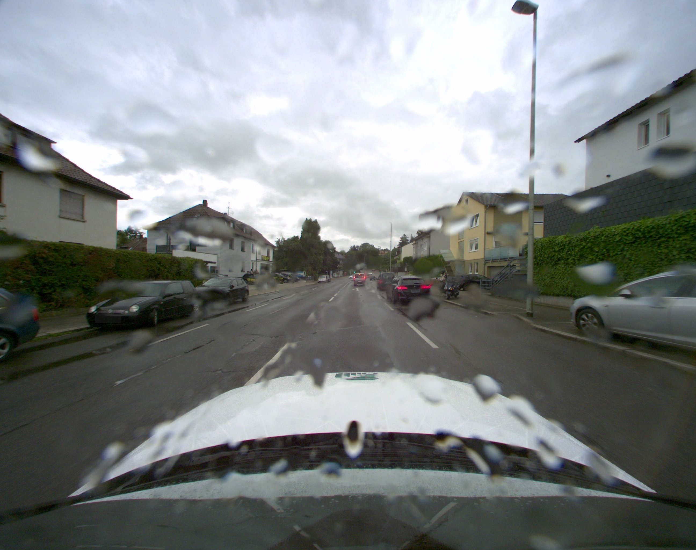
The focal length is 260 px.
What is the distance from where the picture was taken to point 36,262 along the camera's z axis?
8267mm

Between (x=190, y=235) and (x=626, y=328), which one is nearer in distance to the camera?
(x=626, y=328)

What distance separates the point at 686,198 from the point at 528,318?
5201 millimetres

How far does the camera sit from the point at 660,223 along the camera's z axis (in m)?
7.24

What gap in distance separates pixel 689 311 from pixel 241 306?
14.4m

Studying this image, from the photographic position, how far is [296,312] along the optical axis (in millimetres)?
10791

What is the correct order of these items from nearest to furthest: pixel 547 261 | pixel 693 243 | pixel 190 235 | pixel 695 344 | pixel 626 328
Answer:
pixel 695 344, pixel 626 328, pixel 693 243, pixel 547 261, pixel 190 235

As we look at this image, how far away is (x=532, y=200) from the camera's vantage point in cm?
866

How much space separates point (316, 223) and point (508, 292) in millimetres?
56689

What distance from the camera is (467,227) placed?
106 feet

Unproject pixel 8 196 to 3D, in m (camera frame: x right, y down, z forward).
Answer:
(-15.88, -3.51, 12.01)

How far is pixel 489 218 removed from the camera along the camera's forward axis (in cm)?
2790

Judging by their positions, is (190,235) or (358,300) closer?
(358,300)

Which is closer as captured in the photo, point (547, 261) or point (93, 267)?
point (93, 267)

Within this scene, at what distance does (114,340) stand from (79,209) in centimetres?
1347

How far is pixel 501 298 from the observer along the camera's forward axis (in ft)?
47.5

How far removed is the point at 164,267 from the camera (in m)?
13.8

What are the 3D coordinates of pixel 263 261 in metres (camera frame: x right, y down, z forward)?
(-15.43, -2.03, 44.95)

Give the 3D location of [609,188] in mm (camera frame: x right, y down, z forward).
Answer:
(9410, -3066, 9540)

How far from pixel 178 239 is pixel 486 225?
34810 mm

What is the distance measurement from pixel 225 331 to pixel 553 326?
29.6 feet

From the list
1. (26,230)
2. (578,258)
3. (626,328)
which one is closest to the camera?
(626,328)

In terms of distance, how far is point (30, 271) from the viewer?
7.97 m
